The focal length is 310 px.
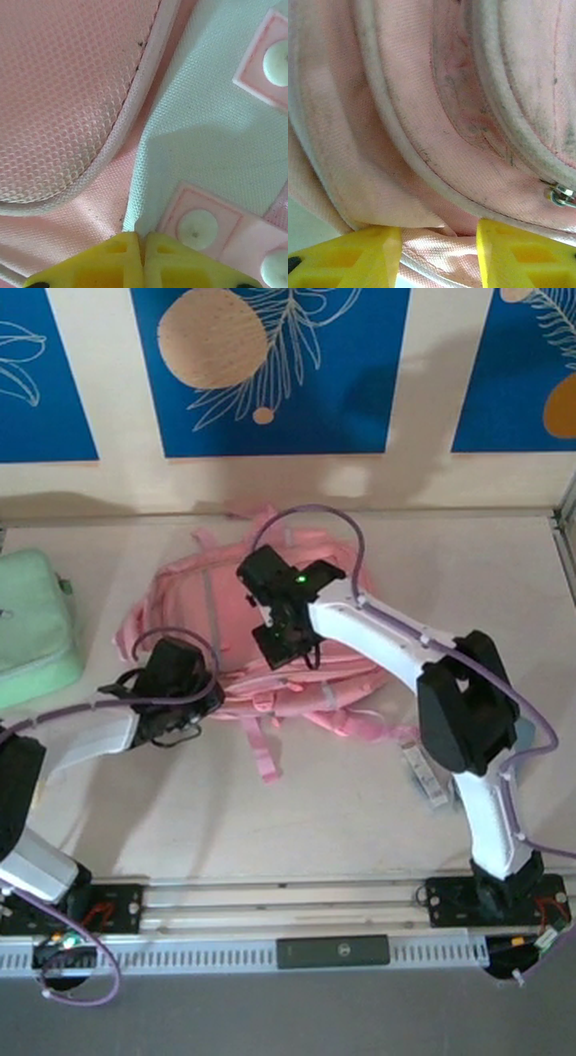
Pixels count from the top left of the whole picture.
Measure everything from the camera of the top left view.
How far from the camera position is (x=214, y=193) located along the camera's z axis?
98 millimetres

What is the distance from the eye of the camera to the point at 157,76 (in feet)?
0.32

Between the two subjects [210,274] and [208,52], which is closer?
[210,274]

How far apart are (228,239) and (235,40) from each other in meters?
0.06

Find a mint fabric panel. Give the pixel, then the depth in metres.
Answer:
(218,133), 0.096 metres

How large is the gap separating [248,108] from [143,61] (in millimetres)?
36

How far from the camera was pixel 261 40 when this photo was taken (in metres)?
0.09

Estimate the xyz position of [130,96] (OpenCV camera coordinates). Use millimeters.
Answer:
(-4, -14, 92)

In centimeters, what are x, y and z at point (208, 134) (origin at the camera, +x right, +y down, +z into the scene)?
(2.0, -0.3, 9.6)

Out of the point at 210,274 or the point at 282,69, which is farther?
the point at 282,69

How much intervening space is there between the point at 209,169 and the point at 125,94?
3.6cm

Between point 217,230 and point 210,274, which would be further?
point 217,230

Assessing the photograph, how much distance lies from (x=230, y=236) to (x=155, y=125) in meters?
0.04

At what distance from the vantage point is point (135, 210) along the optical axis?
9.3cm

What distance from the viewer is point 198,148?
3.80 inches

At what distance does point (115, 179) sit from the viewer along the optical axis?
10.0 cm

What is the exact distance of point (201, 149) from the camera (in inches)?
3.80

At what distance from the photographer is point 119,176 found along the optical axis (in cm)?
10.0
